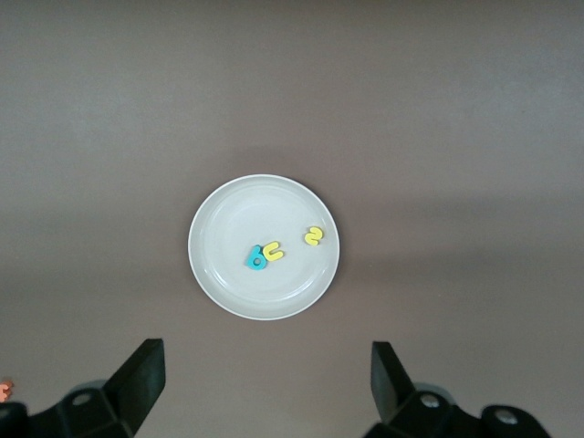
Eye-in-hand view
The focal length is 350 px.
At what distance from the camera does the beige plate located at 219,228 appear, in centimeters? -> 47.8
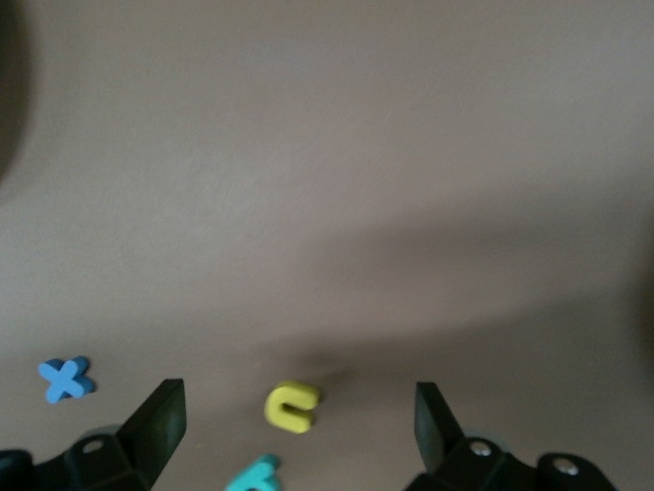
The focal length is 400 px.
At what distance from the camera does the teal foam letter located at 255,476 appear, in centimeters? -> 21.3
